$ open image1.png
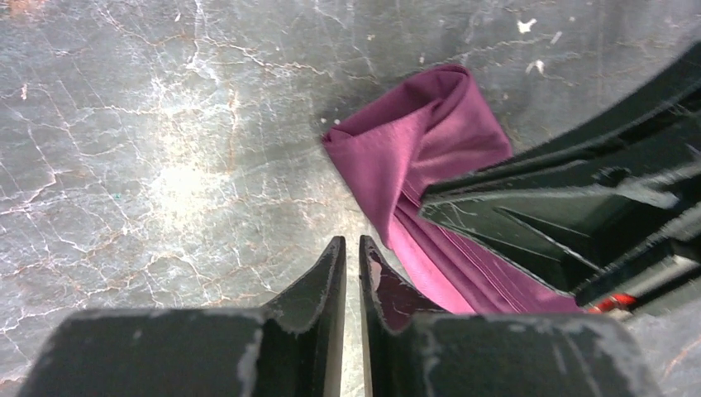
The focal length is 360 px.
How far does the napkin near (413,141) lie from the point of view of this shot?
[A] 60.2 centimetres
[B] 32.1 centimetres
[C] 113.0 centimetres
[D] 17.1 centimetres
D
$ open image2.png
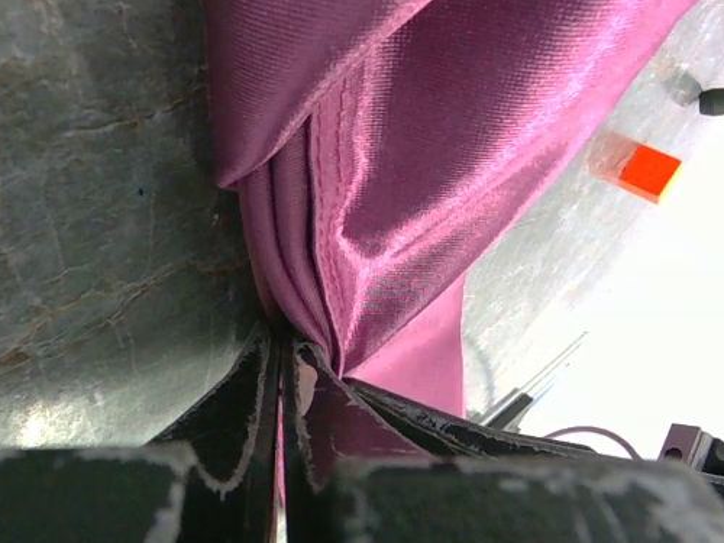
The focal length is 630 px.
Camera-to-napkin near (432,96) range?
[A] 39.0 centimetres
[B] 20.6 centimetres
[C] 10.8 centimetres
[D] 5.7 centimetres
C
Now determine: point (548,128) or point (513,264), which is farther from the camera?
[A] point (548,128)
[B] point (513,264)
B
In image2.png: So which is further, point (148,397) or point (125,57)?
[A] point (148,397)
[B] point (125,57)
A
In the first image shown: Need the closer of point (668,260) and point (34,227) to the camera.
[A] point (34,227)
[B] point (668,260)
B
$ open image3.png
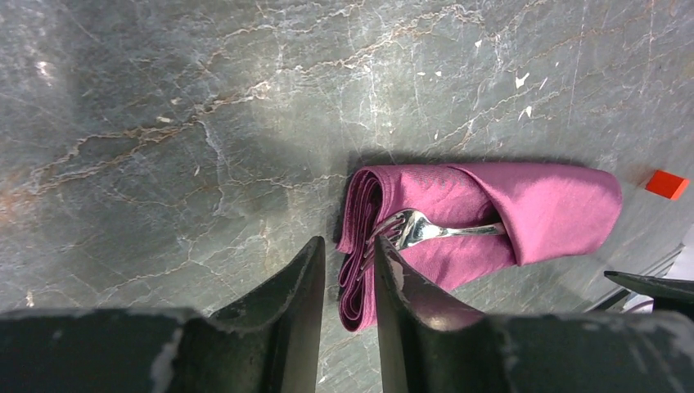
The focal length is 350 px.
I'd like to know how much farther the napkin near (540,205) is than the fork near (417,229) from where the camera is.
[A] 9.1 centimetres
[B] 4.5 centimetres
B
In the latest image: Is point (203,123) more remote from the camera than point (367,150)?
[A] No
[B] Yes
A
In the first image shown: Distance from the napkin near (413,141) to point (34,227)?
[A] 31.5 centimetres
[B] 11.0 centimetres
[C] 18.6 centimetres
C
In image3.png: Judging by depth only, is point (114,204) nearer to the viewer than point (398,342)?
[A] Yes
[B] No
B
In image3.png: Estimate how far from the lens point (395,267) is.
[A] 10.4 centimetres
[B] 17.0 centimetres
A
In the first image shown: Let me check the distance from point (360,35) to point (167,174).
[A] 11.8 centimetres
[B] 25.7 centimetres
A
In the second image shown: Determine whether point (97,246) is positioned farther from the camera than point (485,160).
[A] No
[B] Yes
A
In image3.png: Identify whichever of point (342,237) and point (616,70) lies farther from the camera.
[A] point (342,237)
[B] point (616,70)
B
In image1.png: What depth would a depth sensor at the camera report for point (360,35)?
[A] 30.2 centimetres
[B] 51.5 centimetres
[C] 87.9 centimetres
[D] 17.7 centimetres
D
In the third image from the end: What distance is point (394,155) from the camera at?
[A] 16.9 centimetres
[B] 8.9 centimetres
A
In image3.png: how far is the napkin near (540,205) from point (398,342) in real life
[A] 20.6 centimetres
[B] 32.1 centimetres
A
